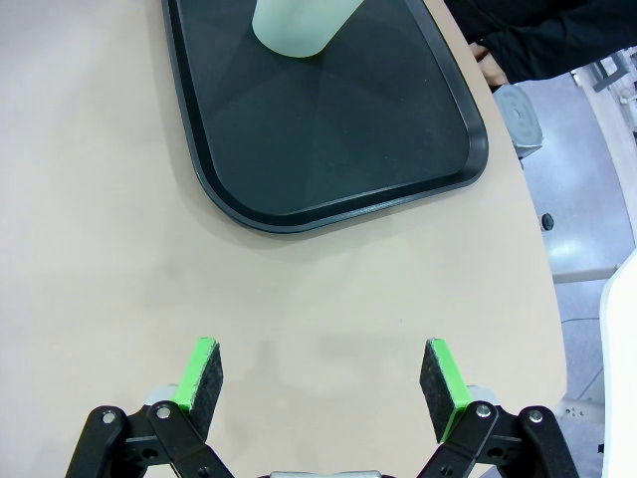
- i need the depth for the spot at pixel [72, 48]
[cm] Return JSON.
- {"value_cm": 20.3}
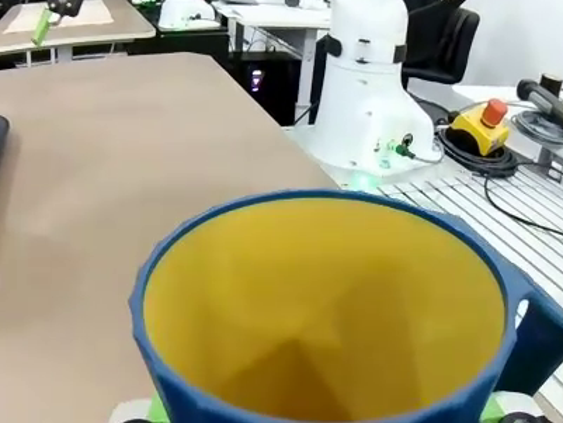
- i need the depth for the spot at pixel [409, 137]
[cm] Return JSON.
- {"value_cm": 74.0}
